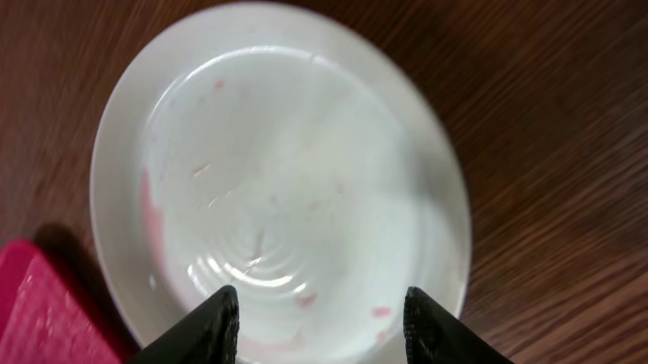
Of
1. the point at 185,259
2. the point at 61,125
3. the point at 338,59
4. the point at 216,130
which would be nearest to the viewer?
the point at 338,59

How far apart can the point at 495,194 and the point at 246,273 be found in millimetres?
121

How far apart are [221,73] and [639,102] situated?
0.522 feet

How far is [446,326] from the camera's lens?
68mm

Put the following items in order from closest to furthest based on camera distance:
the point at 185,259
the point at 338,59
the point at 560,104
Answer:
the point at 560,104
the point at 338,59
the point at 185,259

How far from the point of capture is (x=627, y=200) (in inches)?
4.22

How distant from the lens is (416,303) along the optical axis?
0.272 feet

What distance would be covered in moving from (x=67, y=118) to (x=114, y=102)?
102 mm

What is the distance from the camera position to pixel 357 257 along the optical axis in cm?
14.3

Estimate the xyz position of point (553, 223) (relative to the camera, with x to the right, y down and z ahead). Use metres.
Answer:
(0.083, 0.016, 0.117)

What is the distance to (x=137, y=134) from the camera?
0.568 feet

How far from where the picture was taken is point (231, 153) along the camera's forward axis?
0.162 meters

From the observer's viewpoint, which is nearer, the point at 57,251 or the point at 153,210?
the point at 153,210

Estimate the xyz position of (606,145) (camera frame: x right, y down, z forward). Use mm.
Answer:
(95, -12, 108)

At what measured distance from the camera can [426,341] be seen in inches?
2.96

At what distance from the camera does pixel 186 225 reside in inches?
7.12

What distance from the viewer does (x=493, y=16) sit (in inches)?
4.56

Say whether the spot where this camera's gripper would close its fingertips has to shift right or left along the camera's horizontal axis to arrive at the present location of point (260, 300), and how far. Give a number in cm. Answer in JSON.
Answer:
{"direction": "left", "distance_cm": 3.1}

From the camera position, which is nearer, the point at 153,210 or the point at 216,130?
the point at 216,130

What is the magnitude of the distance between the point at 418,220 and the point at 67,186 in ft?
0.827

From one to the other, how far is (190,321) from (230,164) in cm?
10.3

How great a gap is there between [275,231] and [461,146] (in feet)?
0.297

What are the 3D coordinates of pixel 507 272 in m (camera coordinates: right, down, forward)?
(0.071, 0.035, 0.125)

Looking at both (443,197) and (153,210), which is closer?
(443,197)

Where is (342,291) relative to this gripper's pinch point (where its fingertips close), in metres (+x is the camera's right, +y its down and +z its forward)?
(0.010, 0.015, 0.053)

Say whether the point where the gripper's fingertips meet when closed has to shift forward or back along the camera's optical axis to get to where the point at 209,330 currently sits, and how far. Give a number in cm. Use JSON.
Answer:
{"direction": "back", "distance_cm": 2.4}

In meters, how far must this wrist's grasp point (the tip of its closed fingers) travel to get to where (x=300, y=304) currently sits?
0.069
